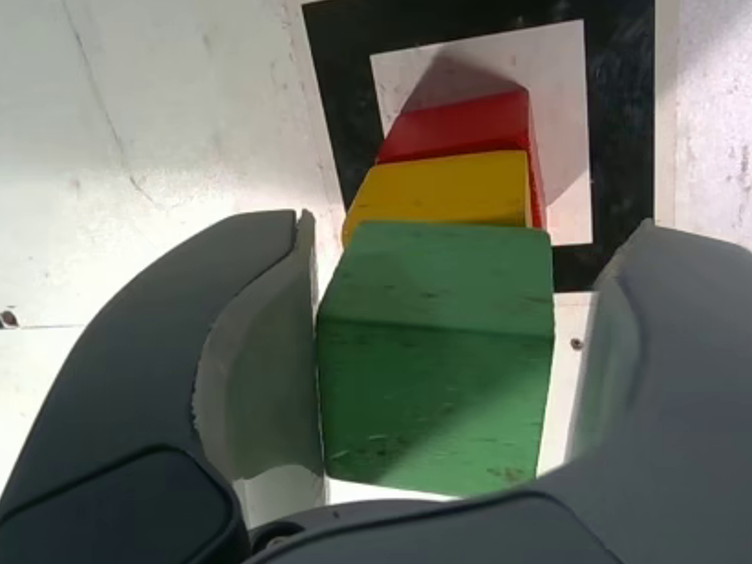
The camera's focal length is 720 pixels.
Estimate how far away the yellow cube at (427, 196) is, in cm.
16.8
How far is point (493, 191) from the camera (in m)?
0.163
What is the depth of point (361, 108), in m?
0.227
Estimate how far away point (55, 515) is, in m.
0.068
